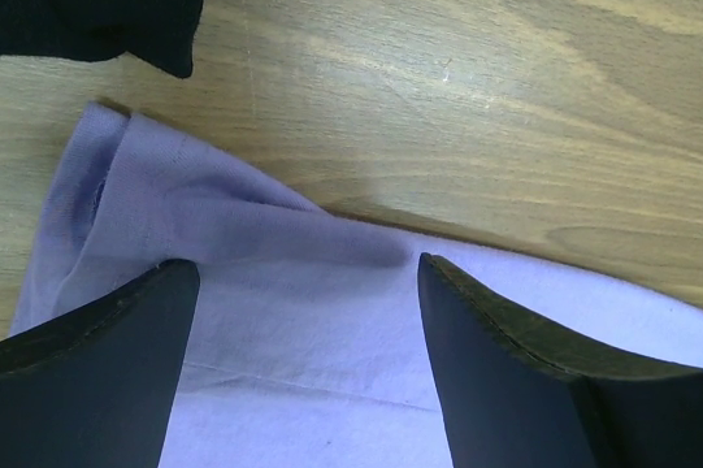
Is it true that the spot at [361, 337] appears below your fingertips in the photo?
yes
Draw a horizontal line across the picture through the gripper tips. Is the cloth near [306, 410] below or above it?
below
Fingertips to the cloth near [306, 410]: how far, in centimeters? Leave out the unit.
6.8
